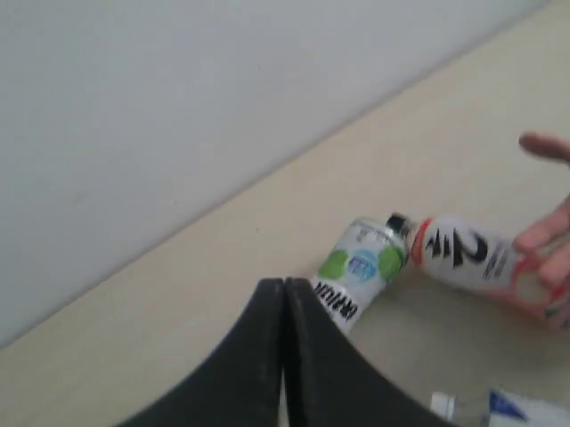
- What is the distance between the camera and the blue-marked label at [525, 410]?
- About 12.7 inches.
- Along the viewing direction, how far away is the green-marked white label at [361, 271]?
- About 16.1 inches.
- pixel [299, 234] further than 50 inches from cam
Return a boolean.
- False
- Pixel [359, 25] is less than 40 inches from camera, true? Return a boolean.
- True
